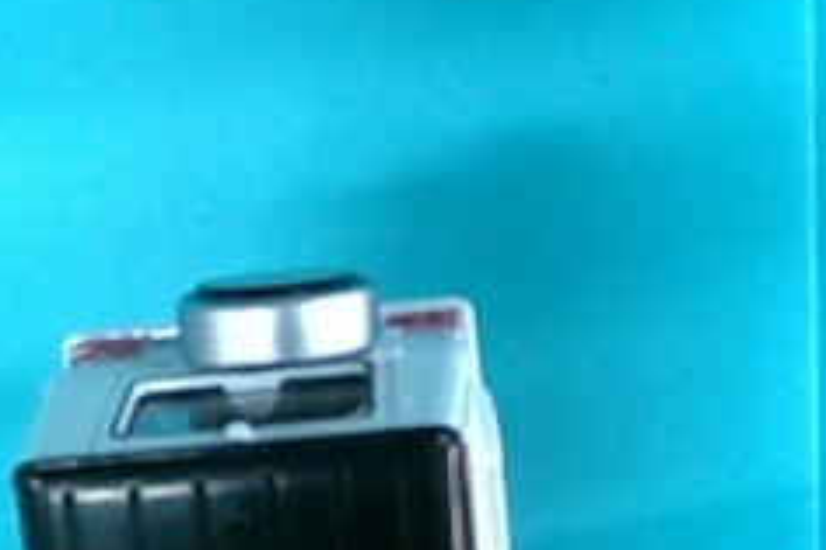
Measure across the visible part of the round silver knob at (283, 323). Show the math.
Real size ≈ 2.0 cm
Edges: (179, 332), (371, 316)
Size in the image = √((371 - 179)² + (332 - 316)²) = 193 px
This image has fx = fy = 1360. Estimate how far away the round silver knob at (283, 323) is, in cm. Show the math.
Distance = focal length × real size / size in the image = 1360 × 2.0 / 193 = 14.1 cm
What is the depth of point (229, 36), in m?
0.262
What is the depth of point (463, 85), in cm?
27.0
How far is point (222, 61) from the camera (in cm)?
26.3
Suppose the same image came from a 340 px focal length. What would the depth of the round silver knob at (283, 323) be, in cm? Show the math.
Distance = focal length × real size / size in the image = 340 × 2.0 / 193 = 3.5 cm
